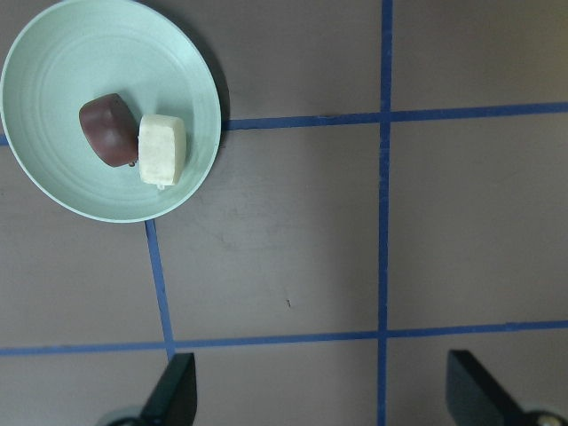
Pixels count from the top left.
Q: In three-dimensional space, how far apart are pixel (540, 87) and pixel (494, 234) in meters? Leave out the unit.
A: 0.150
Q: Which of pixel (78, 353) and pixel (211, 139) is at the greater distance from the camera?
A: pixel (78, 353)
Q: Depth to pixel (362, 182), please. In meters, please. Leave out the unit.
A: 0.414
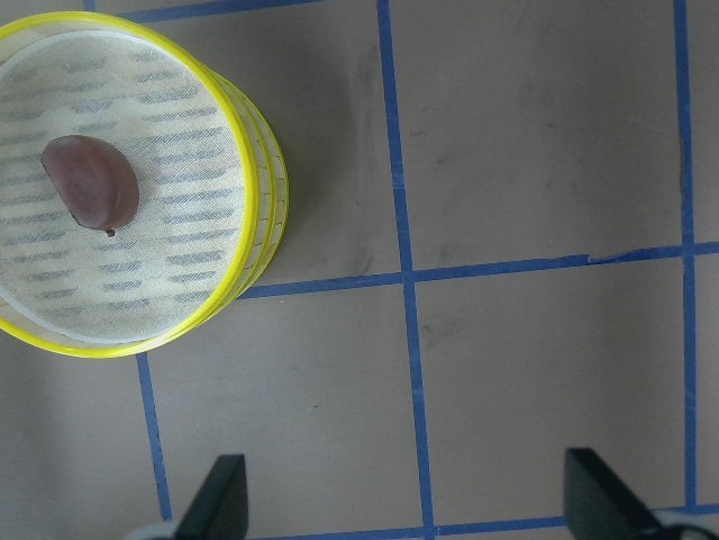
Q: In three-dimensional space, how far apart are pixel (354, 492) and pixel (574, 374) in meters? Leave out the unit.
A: 0.226
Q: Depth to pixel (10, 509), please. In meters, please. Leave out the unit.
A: 0.492
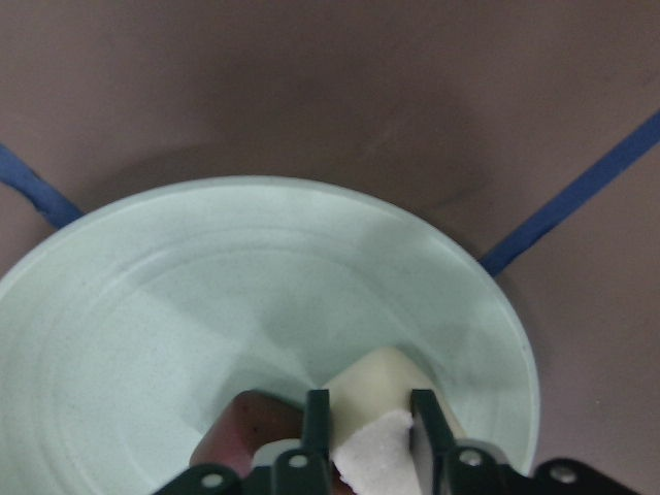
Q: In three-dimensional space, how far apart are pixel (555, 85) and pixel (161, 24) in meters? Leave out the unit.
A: 0.126
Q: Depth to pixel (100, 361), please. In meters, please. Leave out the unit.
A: 0.171
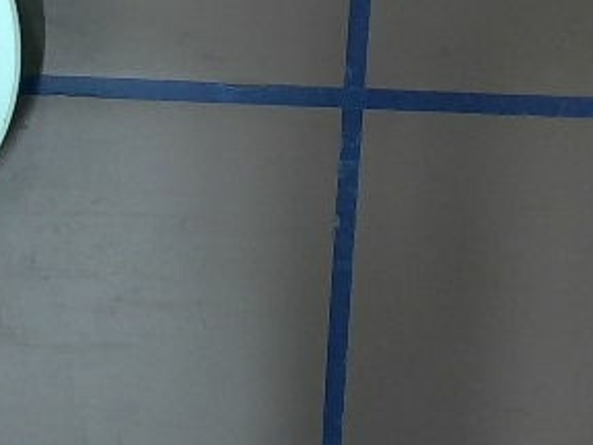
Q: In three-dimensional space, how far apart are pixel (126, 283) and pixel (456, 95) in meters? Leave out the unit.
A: 0.184
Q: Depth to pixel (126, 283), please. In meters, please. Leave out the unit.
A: 0.469
